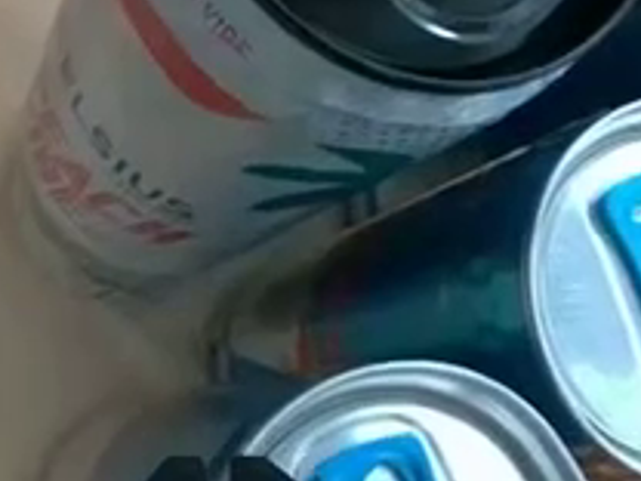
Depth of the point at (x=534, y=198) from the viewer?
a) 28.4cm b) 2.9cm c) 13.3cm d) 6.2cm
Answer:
c)
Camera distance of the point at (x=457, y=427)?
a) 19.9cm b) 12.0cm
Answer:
b)
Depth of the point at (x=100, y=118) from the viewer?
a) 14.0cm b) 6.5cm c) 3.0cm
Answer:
a)
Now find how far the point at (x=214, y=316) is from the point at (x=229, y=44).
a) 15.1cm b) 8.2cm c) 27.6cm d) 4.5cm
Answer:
a)
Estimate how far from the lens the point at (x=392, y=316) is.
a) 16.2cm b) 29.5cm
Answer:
a)
